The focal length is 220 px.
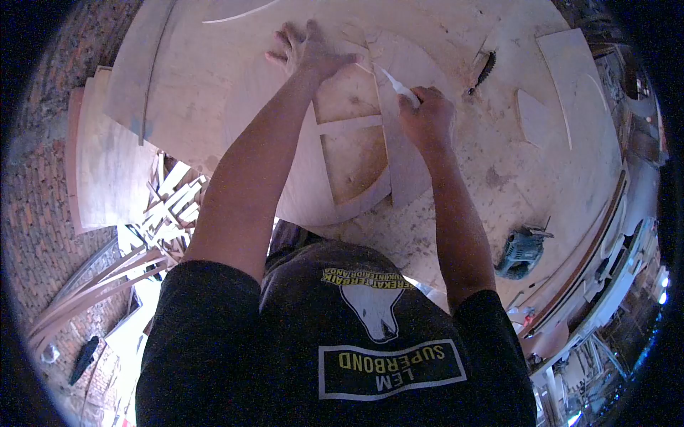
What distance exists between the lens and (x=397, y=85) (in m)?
0.338

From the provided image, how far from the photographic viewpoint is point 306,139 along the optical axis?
424 millimetres

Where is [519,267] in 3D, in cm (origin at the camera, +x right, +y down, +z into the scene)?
(59.4, 17.1, 52.8)

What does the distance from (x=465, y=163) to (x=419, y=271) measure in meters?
0.318

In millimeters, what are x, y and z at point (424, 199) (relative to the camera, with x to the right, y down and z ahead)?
(199, -38, 486)

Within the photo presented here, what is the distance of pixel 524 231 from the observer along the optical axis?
48.7 centimetres

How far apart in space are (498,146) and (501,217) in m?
0.209

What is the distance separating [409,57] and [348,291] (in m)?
0.443

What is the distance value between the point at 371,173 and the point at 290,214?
20.2 centimetres

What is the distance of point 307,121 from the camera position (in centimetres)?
40.8

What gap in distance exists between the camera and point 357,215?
19.63 inches

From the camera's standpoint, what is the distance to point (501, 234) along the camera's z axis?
53.2 cm

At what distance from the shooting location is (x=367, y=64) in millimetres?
354

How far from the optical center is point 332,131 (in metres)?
0.427

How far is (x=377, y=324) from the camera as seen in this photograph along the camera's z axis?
0.212 meters

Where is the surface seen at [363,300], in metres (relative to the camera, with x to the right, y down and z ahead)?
(0.028, 0.098, 0.240)
